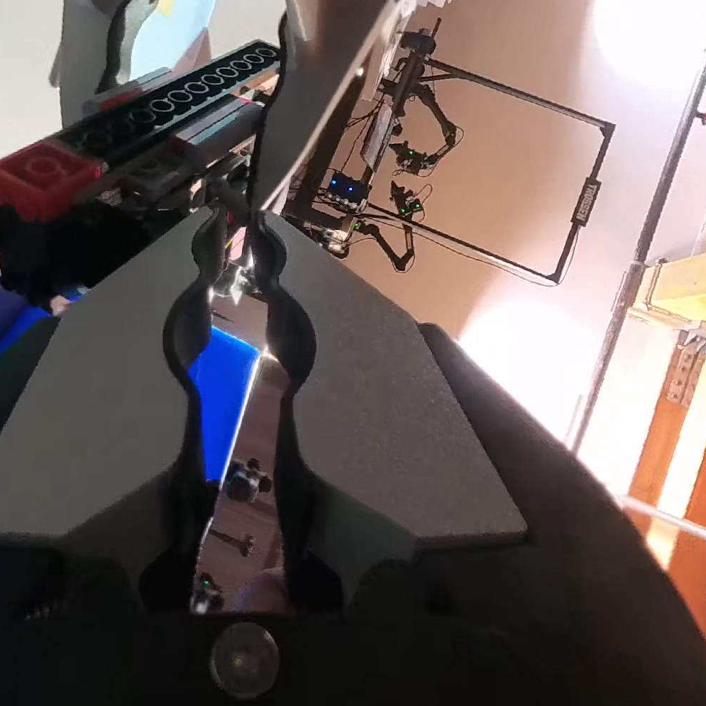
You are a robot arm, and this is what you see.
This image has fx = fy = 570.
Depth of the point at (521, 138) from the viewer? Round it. Around 4.0 m
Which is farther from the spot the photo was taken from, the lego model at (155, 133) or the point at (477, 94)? The point at (477, 94)
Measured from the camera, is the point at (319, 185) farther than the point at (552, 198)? No
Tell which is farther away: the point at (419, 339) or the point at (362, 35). The point at (362, 35)
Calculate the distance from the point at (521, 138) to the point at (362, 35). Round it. Around 4.3 m
